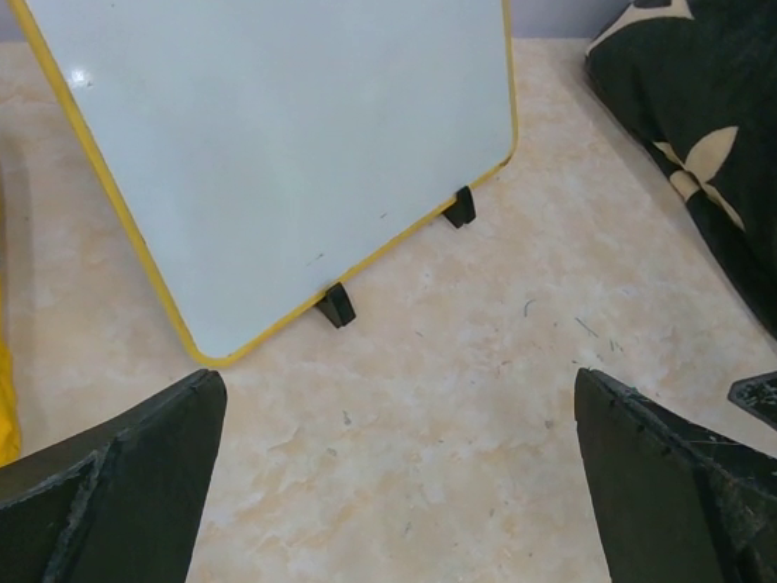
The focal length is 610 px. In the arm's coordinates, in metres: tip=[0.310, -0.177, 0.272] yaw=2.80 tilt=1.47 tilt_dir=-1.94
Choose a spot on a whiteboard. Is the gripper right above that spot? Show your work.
Whiteboard: at (289, 99)
Going straight down, the gripper lands at: (288, 581)
Gap right in the image: about -0.040 m
Gap up in the image: about 0.244 m
Image right, in the arm's axes = (cos(yaw), sin(yaw)) = (cos(2.80), sin(2.80)) = (-0.942, 0.335)
Image up, in the arm's axes = (-sin(yaw), cos(yaw)) = (-0.335, -0.942)
Move = gap right * image right + gap up * image up = -0.040 * (-0.942, 0.335) + 0.244 * (-0.335, -0.942) = (-0.044, -0.243) m
New position = tip + move = (0.310, -0.177) + (-0.044, -0.243) = (0.266, -0.420) m
Length of the move = sqrt((-0.044)^2 + (-0.243)^2) = 0.247 m
Lined up (within 0.02 m)? 0.247 >= 0.02, so no
